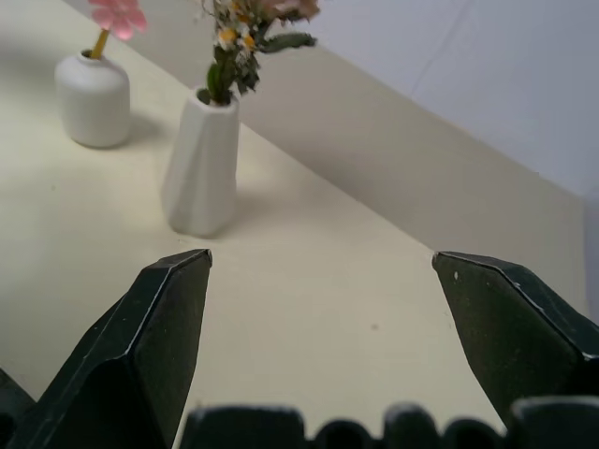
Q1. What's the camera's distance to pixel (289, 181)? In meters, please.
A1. 0.501 meters, roughly.

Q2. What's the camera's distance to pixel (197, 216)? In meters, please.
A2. 0.377 meters, roughly.

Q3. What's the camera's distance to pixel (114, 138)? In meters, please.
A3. 0.426 meters, roughly.

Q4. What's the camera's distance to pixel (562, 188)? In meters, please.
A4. 0.715 meters, roughly.

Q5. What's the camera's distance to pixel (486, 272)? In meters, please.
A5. 0.079 meters, roughly.

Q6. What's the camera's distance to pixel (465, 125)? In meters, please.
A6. 0.751 meters, roughly.

